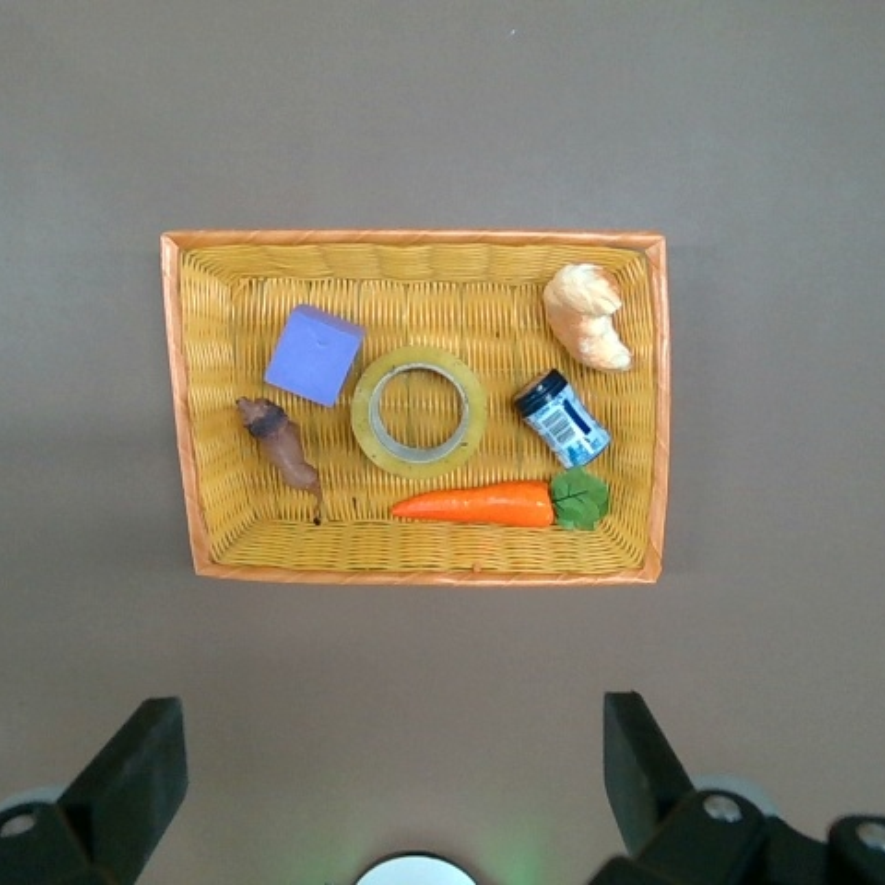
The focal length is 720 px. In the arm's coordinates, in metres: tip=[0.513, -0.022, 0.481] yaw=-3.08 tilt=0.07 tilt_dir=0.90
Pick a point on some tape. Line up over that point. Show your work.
Tape: pixel (388, 452)
Going straight down, the gripper lands at: (450, 422)
Offset right in the image ≈ -0.051 m
Offset up in the image ≈ -0.020 m
Image right, in the arm's axes = (cos(yaw), sin(yaw)) = (cos(-3.08), sin(-3.08)) = (-0.998, -0.062)
Image up, in the arm's axes = (-sin(yaw), cos(yaw)) = (0.062, -0.998)
Move = offset right × image right + offset up × image up = -0.051 × (-0.998, -0.062) + (-0.020) × (0.062, -0.998) = (0.050, 0.023) m
Target = tip + move = (0.513, -0.022) + (0.050, 0.023) = (0.563, 0.001) m
Distance to move = √(0.050² + 0.023²) = 0.055 m
Lined up to begin with (within 0.02 m)? 0.055 ≥ 0.02, so no
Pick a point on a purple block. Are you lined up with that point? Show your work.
Purple block: pixel (318, 345)
Going straight down, the gripper lands at: (450, 422)
Offset right in the image ≈ -0.103 m
Offset up in the image ≈ 0.070 m
Image right, in the arm's axes = (cos(yaw), sin(yaw)) = (cos(-3.08), sin(-3.08)) = (-0.998, -0.062)
Image up, in the arm's axes = (-sin(yaw), cos(yaw)) = (0.062, -0.998)
Move = offset right × image right + offset up × image up = -0.103 × (-0.998, -0.062) + 0.070 × (0.062, -0.998) = (0.107, -0.063) m
Target = tip + move = (0.513, -0.022) + (0.107, -0.063) = (0.620, -0.085) m
Distance to move = √(0.107² + (-0.063)²) = 0.124 m
Lined up (within 0.02 m)? 0.124 ≥ 0.02, so no
